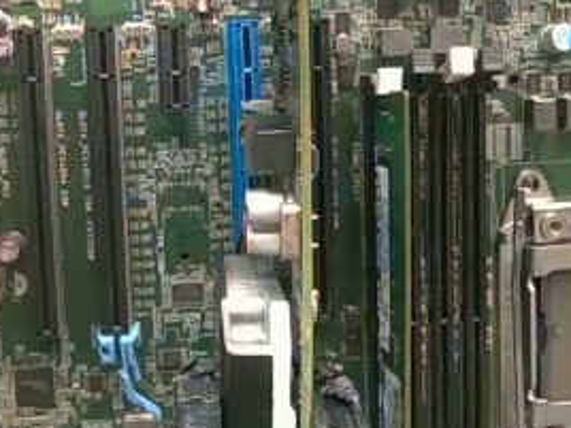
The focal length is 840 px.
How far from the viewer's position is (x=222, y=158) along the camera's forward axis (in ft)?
0.818

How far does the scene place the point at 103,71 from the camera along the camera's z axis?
0.238 meters

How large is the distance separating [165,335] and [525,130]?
0.126 meters

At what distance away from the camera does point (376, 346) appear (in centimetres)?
26.1

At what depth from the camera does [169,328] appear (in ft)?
0.838

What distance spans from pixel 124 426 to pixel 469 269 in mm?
115

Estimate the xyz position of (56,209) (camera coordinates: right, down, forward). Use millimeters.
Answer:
(-68, -1, 244)

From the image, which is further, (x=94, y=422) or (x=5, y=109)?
(x=94, y=422)

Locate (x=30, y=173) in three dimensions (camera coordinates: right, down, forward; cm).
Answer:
(-7.4, -1.2, 24.0)

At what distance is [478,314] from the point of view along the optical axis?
0.871ft

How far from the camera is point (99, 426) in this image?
0.257 metres

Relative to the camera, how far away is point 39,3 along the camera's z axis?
0.234m

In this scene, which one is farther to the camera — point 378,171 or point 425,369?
point 425,369

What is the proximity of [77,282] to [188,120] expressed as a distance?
58 mm

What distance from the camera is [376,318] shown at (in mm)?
259

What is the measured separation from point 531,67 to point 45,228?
0.504ft
